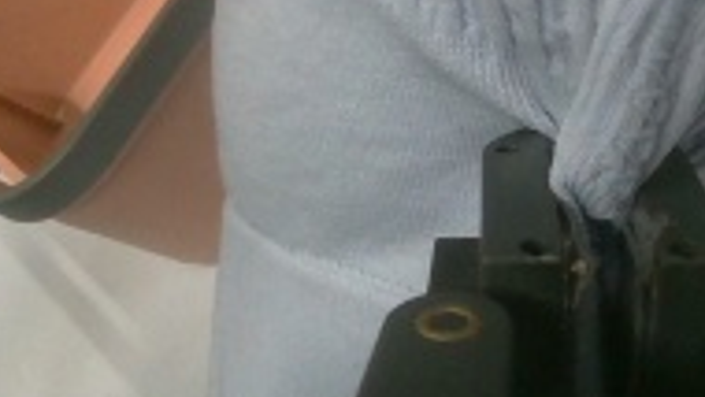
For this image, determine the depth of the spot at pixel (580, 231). approximately 9.1 cm
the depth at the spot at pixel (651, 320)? approximately 7.6 cm
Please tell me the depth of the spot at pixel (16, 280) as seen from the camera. approximately 41.1 cm
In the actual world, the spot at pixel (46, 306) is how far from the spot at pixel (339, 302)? approximately 28.9 cm
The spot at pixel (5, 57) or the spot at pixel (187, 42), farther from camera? the spot at pixel (5, 57)
